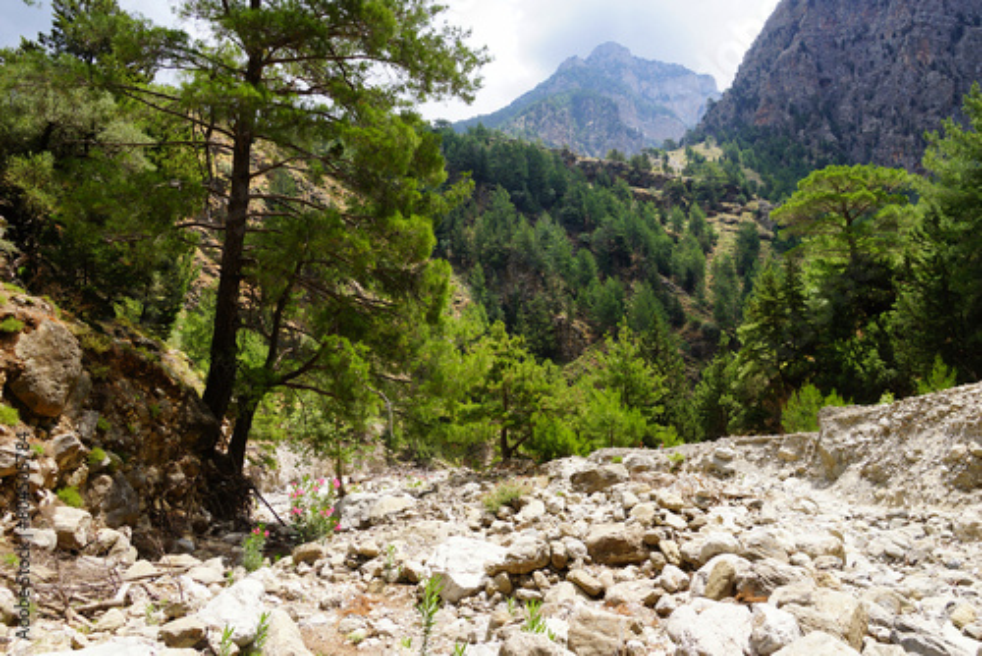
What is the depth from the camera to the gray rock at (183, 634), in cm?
301.8
